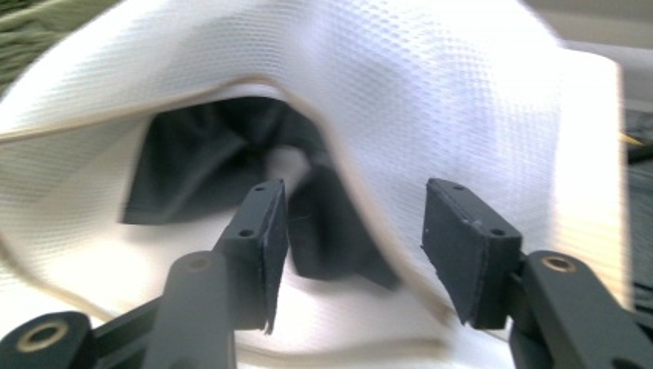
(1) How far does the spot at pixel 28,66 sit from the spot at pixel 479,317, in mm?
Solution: 315mm.
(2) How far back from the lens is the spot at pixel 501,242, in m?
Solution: 0.073m.
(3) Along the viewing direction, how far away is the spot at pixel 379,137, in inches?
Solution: 5.8in.
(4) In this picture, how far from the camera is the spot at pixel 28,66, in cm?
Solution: 23.6cm.
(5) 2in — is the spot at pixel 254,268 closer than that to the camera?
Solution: No.
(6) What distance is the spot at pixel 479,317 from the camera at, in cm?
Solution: 7.9cm.
